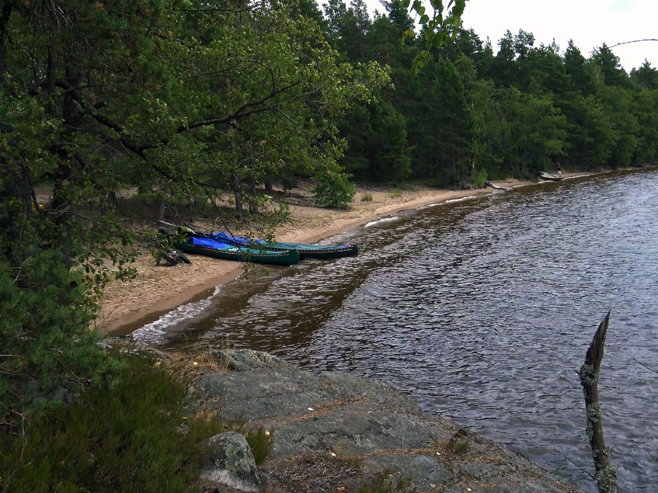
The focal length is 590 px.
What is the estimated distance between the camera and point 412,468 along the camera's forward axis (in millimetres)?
7232

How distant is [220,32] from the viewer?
14.0 meters

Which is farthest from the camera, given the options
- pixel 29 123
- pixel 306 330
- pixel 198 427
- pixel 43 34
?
pixel 306 330

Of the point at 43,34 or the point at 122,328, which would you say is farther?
the point at 122,328

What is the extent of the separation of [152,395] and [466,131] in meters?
52.8

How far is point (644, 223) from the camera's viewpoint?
109 feet

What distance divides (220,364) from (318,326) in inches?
251

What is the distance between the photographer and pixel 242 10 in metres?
12.0

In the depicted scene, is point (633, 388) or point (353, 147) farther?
point (353, 147)

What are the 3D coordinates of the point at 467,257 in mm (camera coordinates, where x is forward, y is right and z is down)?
(26480, 6308, 496)

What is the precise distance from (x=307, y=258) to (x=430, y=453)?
18523mm

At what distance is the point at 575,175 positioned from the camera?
73.4 meters

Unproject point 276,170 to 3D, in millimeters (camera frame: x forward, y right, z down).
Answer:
(11822, -1025, -1516)

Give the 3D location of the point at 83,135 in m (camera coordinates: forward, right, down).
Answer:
(9.09, -3.66, -1.66)

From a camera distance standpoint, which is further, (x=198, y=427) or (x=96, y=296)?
(x=96, y=296)

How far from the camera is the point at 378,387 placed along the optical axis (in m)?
11.5

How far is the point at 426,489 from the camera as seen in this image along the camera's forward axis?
6.68 meters

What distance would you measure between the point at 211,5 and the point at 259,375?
7.56 meters

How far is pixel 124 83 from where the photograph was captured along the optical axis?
894cm

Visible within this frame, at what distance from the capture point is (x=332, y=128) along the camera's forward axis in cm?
1137

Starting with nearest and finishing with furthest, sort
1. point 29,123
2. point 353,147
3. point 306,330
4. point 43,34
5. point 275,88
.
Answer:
point 29,123
point 43,34
point 275,88
point 306,330
point 353,147

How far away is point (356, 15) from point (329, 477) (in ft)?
217

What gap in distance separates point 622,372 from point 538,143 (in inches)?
2330
